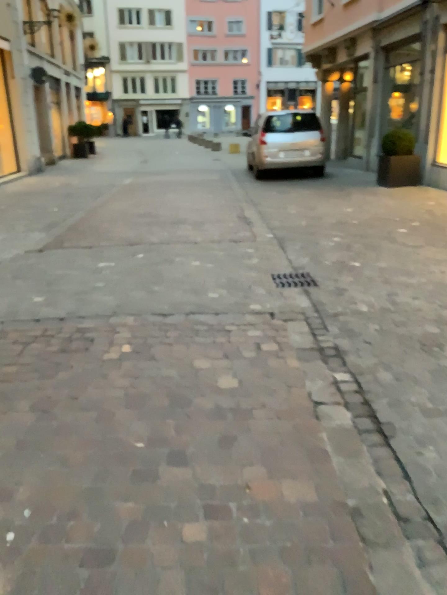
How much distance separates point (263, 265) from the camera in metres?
4.82

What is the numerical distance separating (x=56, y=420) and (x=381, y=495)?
1466 millimetres

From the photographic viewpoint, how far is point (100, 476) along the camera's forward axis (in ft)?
6.44

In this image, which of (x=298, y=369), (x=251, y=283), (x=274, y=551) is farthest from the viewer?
(x=251, y=283)

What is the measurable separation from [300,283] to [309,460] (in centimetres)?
237

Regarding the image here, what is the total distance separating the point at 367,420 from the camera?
2.29 metres

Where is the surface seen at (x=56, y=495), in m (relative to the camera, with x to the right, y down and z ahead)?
(-0.62, 0.77, 1.87)

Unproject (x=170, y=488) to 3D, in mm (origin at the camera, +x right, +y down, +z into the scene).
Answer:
(-200, 750, 1896)

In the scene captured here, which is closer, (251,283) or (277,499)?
(277,499)

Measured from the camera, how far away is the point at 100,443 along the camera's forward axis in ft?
7.10

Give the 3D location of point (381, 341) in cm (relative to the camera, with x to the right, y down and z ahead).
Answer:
(99, 31, 309)

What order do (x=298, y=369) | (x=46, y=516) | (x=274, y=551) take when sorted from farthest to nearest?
1. (x=298, y=369)
2. (x=46, y=516)
3. (x=274, y=551)

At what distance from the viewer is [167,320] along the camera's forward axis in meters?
3.50

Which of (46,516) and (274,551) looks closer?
(274,551)

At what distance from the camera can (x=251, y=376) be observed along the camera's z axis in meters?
2.72

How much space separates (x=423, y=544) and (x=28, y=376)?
6.91 ft

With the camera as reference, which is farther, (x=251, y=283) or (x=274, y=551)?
(x=251, y=283)

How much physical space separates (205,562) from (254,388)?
3.67ft

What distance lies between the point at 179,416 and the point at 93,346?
3.31 ft

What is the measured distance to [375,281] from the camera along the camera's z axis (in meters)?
4.23

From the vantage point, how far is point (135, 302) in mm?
3904

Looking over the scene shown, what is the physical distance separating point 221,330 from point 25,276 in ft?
7.77

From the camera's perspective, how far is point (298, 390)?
8.45ft
